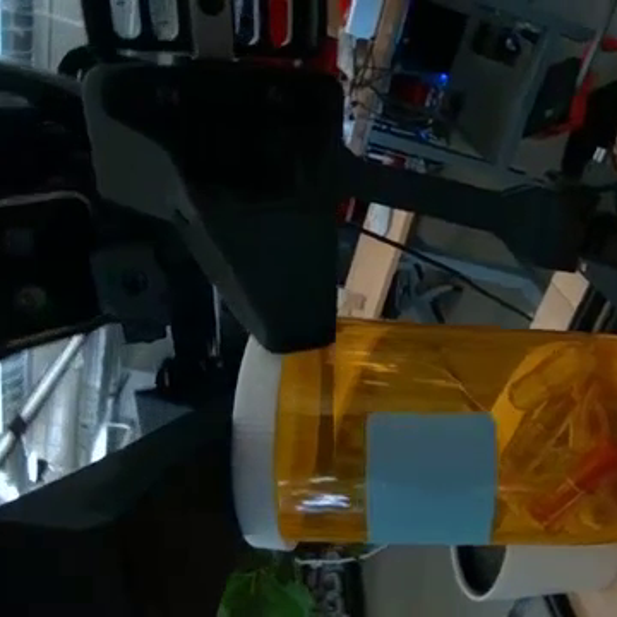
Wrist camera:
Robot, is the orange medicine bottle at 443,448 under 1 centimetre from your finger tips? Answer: No.
